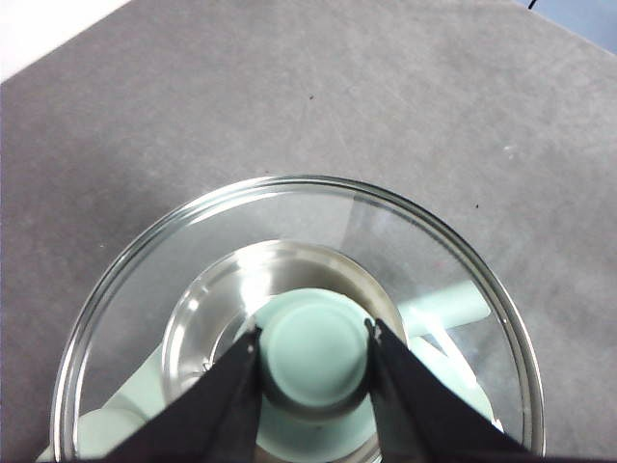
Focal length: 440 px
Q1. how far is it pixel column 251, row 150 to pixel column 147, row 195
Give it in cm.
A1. 12.5 cm

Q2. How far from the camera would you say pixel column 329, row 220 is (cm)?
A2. 47.6 cm

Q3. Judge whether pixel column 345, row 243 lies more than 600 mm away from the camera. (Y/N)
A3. N

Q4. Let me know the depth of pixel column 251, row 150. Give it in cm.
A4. 51.0 cm

